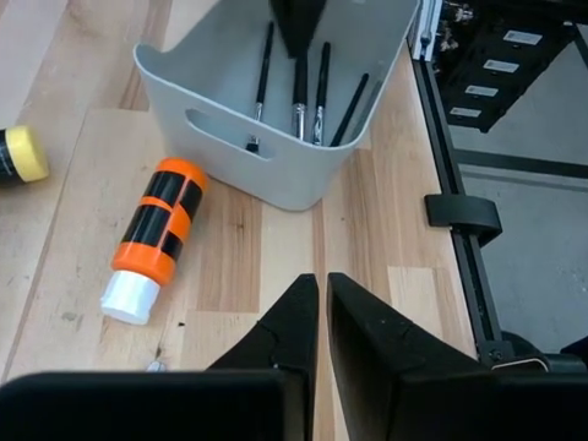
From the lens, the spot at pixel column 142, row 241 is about 21.8 cm away.
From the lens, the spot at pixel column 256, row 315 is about 24.3 cm away.
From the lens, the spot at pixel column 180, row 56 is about 27.2 cm away.
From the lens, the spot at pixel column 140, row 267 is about 21.3 cm away.
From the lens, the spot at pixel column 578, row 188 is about 155.4 cm away.
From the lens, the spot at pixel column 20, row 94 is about 29.0 cm away.
